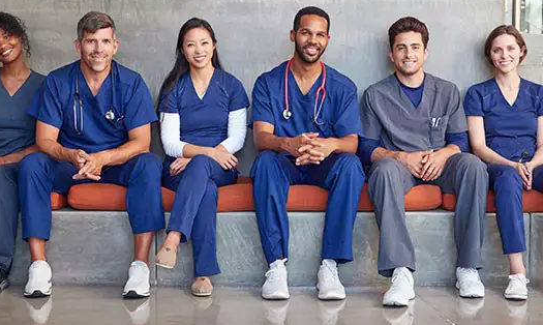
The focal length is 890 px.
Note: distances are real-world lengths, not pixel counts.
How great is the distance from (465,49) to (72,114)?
75.6 inches

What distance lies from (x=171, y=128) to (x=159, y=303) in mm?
891

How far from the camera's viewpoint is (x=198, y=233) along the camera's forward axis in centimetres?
351

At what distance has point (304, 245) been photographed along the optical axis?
3640 millimetres

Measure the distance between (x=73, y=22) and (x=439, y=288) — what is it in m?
2.19

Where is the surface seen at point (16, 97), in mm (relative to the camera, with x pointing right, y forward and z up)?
(-1153, 4028, 292)

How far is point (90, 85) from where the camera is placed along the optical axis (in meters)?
3.83

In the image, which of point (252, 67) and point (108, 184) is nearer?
point (108, 184)

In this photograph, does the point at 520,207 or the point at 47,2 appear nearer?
the point at 520,207

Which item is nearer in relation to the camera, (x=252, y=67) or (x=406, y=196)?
(x=406, y=196)

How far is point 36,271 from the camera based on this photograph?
345 cm

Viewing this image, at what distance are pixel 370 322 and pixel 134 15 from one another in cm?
213

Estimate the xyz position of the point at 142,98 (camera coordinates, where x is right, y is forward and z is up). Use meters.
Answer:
(-0.55, 3.82, 0.27)

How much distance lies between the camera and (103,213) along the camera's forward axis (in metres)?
3.66

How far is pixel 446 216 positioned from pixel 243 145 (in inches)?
39.1

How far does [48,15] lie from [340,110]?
1.60 meters

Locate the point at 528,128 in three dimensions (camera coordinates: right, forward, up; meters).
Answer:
(1.14, 3.93, 0.15)

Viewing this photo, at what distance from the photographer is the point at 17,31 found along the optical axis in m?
4.06

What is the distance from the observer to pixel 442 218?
144 inches

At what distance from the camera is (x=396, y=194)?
137 inches

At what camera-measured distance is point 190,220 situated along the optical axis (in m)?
3.45
